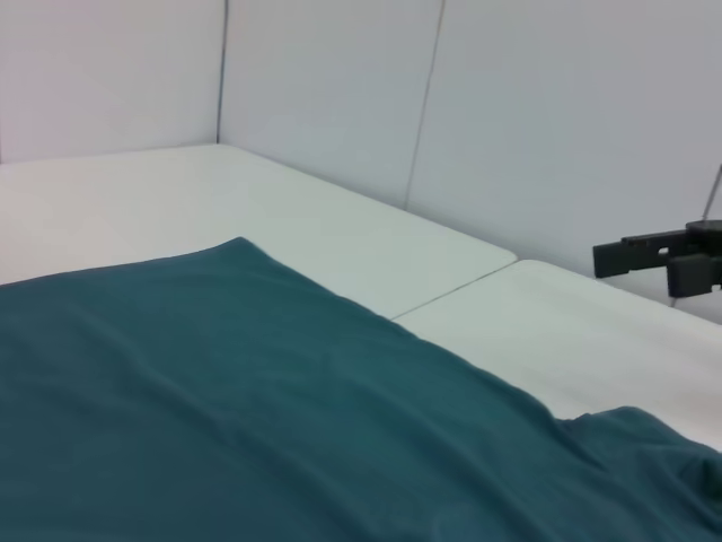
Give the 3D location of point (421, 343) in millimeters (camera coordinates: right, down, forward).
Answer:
(60, 61, 615)

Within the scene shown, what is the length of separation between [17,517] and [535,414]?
1.181 feet

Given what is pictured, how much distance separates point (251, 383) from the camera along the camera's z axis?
1.714ft

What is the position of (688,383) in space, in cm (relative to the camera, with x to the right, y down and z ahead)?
(30.7, 9.9, 63.8)

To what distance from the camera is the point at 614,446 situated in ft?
1.66

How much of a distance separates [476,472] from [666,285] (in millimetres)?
493

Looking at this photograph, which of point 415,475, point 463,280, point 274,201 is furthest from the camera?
point 274,201

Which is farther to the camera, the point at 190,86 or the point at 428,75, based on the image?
the point at 190,86

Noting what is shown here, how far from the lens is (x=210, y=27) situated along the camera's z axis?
3.685ft

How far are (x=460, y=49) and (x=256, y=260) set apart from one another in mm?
420

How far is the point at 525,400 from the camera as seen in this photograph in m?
0.55

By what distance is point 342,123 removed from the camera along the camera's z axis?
1.06 m

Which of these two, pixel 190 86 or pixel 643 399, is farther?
pixel 190 86

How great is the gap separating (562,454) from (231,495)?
0.779ft

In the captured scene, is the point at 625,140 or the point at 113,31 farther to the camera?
the point at 113,31

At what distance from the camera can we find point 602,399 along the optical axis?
1.925 ft

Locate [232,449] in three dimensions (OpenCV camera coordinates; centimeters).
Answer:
(-7.8, 11.3, 44.7)

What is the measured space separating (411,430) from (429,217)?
0.56 metres

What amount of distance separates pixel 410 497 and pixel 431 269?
411 millimetres

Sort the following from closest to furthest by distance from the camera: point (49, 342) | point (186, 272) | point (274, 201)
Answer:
point (49, 342), point (186, 272), point (274, 201)

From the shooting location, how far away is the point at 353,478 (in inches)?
17.21

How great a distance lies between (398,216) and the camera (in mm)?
981

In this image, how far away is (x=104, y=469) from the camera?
0.42 metres
